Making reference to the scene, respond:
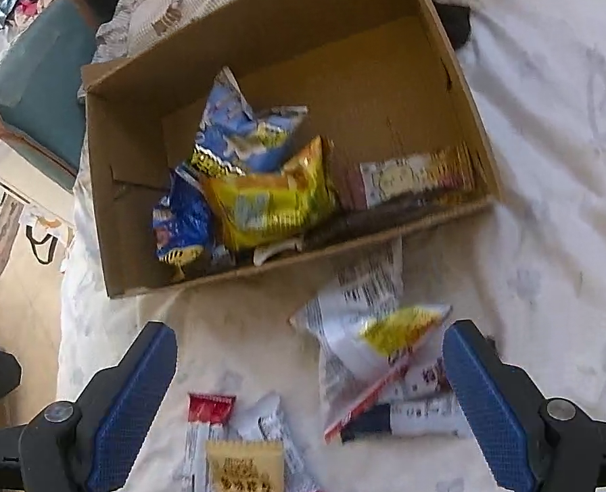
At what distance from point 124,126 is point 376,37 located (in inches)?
9.39

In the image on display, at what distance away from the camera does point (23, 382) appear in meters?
1.293

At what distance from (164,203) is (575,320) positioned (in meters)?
0.315

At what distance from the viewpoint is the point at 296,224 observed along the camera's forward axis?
0.853 ft

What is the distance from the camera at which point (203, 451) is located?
276 millimetres

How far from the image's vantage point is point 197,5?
0.581 metres

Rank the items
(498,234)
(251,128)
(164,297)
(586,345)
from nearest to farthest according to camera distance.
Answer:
(586,345)
(498,234)
(251,128)
(164,297)

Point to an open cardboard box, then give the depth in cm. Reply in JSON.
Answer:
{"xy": [102, 187], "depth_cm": 31.3}

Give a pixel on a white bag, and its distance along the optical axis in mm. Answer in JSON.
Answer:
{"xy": [366, 328], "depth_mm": 215}

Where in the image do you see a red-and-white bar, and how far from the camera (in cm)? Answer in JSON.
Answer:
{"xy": [201, 443], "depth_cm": 27.9}

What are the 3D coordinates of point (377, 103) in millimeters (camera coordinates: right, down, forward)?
(60, -114, 318)

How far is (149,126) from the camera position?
14.96 inches

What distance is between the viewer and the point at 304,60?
1.120ft

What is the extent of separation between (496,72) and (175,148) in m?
0.311

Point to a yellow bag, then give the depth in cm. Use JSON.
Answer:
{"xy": [272, 200], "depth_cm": 25.7}

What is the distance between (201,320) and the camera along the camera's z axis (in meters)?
0.353

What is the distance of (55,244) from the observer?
4.439ft

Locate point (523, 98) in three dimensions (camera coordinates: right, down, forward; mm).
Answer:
(176, -116, 285)

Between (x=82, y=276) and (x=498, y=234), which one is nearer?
(x=498, y=234)

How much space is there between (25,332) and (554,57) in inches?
73.05

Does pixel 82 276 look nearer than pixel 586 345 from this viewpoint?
No
